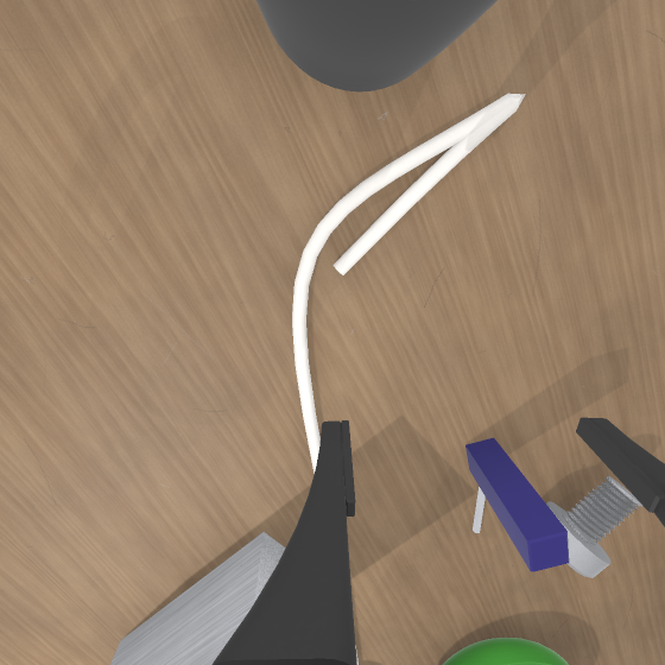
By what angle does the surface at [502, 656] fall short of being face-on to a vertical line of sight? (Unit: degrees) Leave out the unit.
84

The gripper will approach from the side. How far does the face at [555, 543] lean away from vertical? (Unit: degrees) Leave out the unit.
89

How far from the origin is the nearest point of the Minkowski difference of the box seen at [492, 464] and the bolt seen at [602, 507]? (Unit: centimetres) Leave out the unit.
3.6

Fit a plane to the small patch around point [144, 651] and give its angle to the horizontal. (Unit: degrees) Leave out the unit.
90

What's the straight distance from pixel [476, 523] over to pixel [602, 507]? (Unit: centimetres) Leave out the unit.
6.7

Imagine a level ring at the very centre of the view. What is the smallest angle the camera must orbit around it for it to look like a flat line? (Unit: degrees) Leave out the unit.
70

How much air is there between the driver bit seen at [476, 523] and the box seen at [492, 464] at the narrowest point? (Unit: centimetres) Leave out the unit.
0.8

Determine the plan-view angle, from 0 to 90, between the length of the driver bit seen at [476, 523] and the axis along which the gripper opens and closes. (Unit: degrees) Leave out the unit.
90

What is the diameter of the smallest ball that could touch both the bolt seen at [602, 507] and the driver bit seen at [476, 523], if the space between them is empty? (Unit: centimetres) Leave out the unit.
2.8

